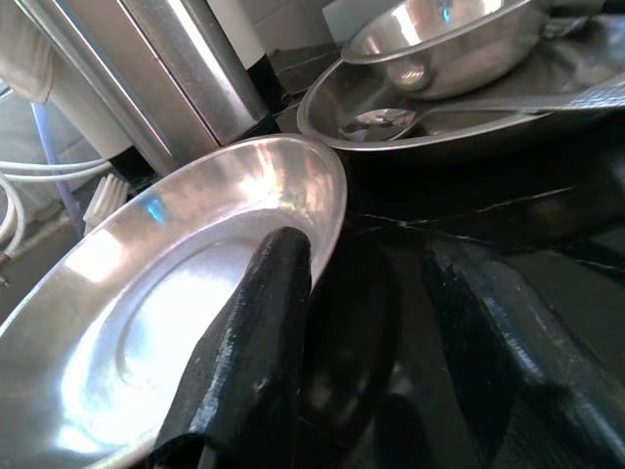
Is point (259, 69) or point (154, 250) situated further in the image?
point (259, 69)

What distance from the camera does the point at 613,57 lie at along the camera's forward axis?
0.567 feet

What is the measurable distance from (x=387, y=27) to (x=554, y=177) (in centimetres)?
15.0

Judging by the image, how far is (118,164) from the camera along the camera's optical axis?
1.340 ft

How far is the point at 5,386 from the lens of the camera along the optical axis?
0.173 metres

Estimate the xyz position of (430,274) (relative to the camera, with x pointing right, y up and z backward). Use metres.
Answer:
(0.027, -0.011, -0.092)

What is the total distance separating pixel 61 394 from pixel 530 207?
0.218 metres

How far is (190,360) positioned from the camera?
0.063 metres

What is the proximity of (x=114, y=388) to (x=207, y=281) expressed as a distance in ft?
0.207

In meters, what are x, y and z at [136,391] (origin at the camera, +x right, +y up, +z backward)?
(-0.077, -0.071, -0.169)

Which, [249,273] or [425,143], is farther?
[425,143]

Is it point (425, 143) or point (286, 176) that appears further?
point (286, 176)

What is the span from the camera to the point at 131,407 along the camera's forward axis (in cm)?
16.3

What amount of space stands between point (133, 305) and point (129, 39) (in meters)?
0.175

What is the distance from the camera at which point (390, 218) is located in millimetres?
171

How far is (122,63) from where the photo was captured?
0.266m

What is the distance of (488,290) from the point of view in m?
0.067

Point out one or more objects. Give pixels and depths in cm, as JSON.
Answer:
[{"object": "spoon", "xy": [391, 119], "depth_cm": 21.5}, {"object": "small steel bowl", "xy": [449, 40], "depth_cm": 18.0}]
